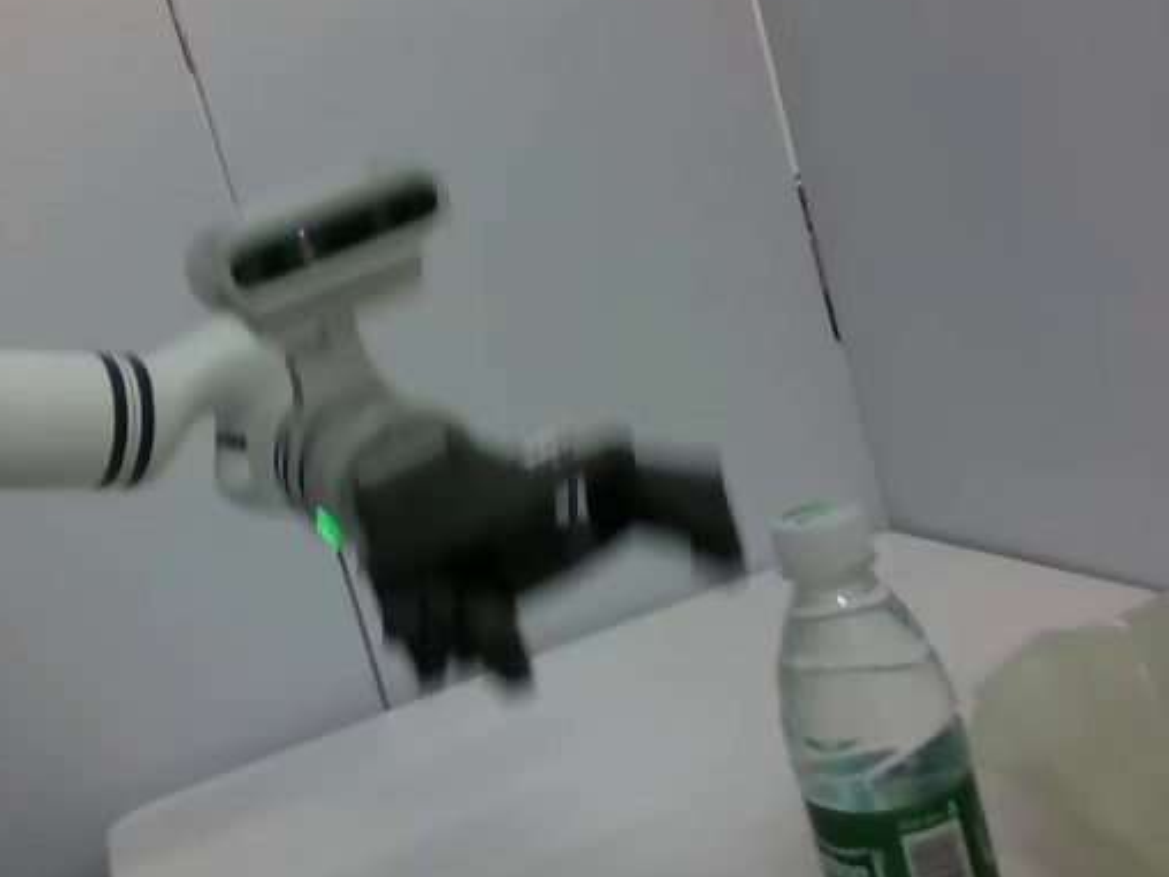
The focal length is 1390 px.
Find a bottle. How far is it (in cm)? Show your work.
Pixel: (870, 710)
Edges: (793, 759), (958, 718)
Span in pixels = √((958 − 793)² + (759 − 718)²) = 170 px
Actual span ≈ 5.7 cm
Depth = focal length × actual span ÷ span in pixels = 1390 × 5.7 ÷ 170 = 46.6 cm
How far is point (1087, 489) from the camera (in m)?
0.830
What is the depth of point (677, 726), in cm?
79.8
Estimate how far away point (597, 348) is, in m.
0.995
